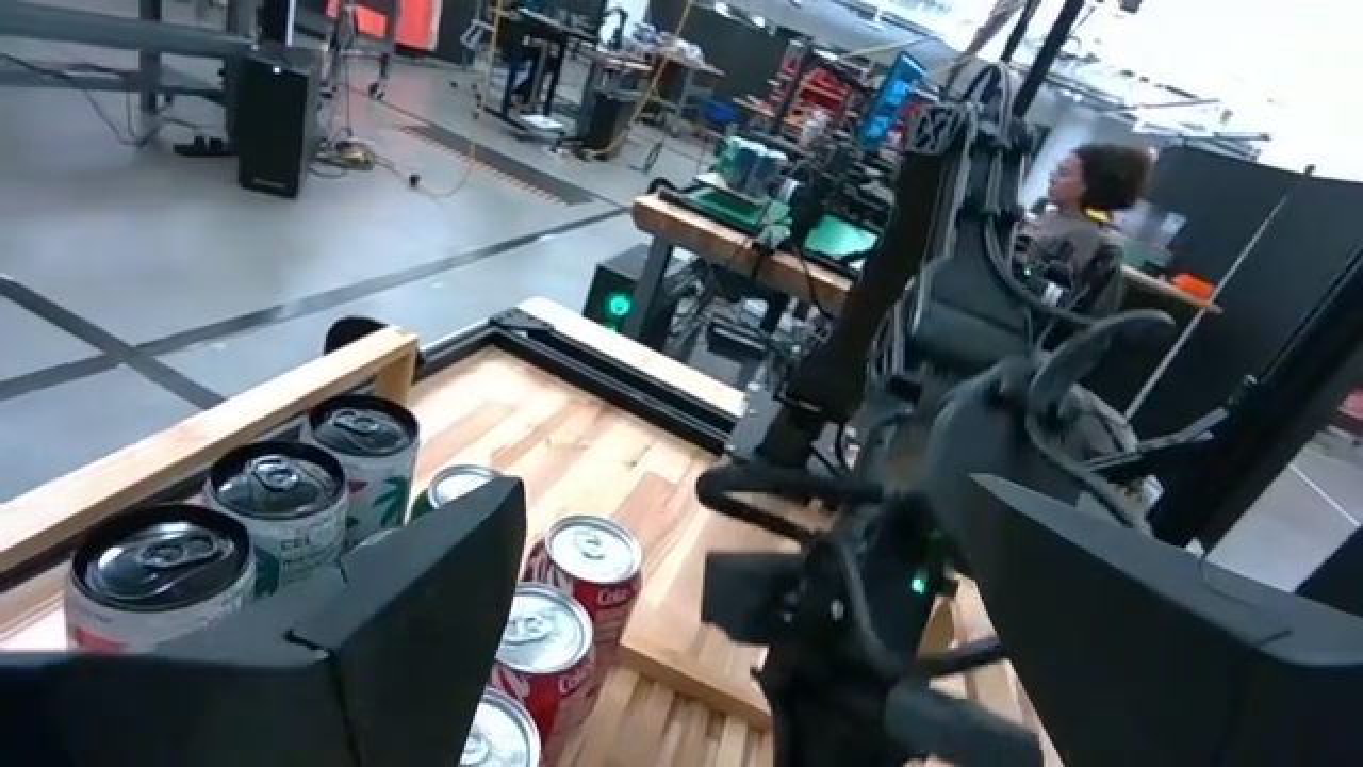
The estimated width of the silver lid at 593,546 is 5.3 cm.
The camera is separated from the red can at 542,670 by 30.9 cm.
